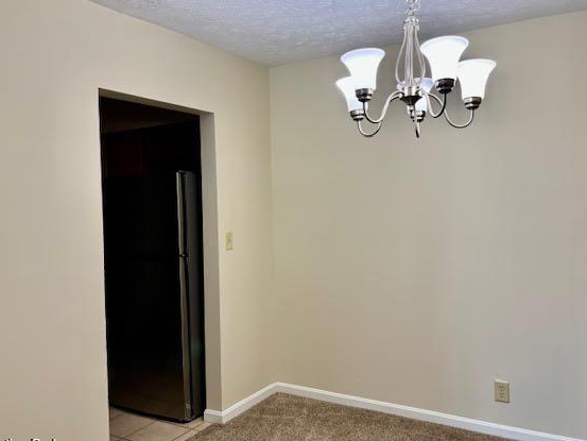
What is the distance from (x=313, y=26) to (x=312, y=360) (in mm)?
2172

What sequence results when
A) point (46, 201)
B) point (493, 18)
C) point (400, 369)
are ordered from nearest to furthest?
point (46, 201)
point (493, 18)
point (400, 369)

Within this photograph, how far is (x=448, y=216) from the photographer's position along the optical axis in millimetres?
2964

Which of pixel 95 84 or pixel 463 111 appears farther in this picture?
pixel 463 111

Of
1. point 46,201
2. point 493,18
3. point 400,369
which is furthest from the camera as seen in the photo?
point 400,369

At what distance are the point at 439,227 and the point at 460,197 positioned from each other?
216 millimetres

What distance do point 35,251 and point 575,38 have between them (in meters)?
2.82

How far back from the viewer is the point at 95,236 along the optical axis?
91.2 inches

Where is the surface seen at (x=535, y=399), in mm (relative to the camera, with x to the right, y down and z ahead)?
(1333, 983, 2793)

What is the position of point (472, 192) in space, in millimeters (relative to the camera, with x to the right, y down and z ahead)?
(1033, -160, 2887)

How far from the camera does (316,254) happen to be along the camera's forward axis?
3.40 metres

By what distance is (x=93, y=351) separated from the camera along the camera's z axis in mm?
2310

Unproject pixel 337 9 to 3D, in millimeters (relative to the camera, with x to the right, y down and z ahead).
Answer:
(215, -1046, 2443)

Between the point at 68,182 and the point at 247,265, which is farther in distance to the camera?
the point at 247,265

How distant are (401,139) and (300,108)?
750 mm

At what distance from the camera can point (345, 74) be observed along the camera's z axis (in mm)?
3240

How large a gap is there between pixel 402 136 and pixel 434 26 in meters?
0.66

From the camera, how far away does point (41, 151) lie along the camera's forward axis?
2.08m

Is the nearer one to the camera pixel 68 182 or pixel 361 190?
pixel 68 182

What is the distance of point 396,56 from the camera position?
3046 millimetres

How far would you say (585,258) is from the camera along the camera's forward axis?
2.64m

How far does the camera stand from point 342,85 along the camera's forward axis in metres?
2.17

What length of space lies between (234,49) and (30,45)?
1.31m
